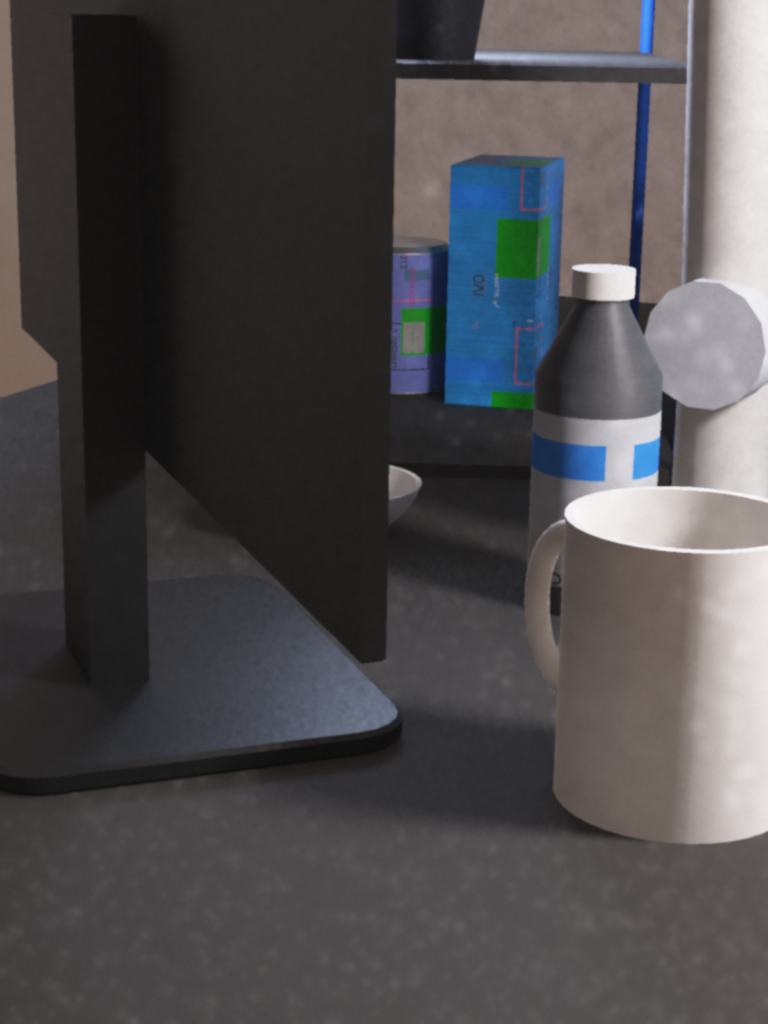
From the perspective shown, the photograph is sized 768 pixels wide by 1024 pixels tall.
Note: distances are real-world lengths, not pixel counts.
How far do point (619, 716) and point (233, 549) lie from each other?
0.387 metres

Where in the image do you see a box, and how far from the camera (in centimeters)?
(502, 277), 128.8 centimeters

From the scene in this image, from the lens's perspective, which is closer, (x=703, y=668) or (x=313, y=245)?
(x=313, y=245)

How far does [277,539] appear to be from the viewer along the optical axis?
0.580 meters

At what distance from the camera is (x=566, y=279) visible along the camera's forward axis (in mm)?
4620

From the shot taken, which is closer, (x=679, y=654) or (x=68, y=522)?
(x=679, y=654)

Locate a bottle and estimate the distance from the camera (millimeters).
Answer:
[593,405], 860 millimeters

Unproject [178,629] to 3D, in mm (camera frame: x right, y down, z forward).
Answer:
(-94, 53, 835)

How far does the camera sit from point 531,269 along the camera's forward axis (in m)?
1.282

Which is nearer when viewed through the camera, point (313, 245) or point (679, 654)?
point (313, 245)

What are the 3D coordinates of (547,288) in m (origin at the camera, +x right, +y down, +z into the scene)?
(0.119, -0.162, 1.331)

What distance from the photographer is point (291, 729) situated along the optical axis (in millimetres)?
722

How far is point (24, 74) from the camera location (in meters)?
0.955

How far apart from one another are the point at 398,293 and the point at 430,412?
0.301 ft

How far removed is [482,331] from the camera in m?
1.302

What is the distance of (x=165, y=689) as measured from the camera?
0.762 meters

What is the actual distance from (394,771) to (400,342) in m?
0.656

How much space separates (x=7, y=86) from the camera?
3921 millimetres

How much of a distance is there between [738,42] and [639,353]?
0.161m
